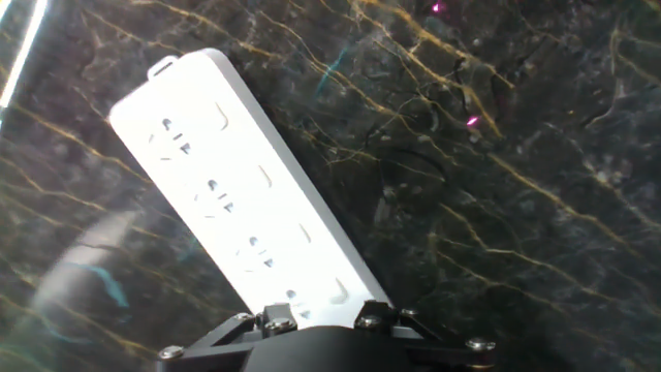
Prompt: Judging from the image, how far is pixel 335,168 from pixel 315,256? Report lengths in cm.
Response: 5.5cm.

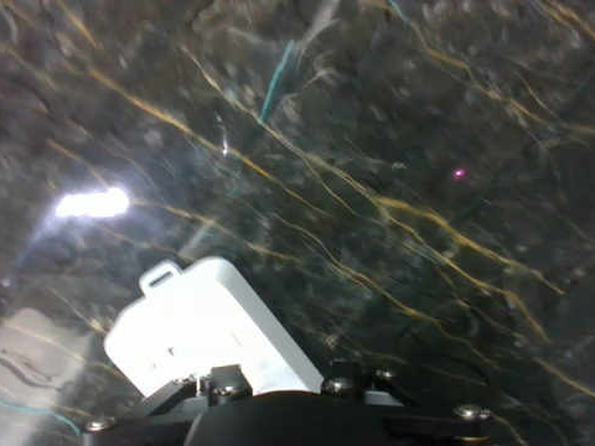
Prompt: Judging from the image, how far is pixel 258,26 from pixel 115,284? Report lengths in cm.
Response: 15.1cm.

